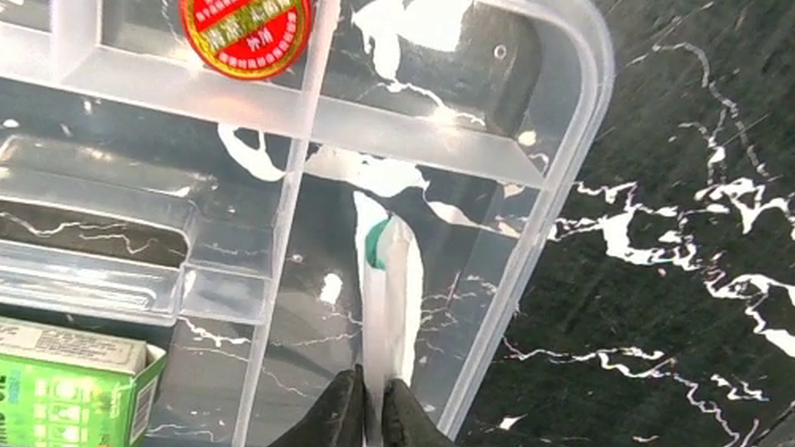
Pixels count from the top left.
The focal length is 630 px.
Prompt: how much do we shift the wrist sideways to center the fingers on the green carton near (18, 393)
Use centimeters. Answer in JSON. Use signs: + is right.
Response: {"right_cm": -8.7}

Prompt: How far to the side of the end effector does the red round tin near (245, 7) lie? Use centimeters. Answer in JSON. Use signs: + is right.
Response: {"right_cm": -2.4}

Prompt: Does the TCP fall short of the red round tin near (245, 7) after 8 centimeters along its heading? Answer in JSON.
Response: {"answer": false}

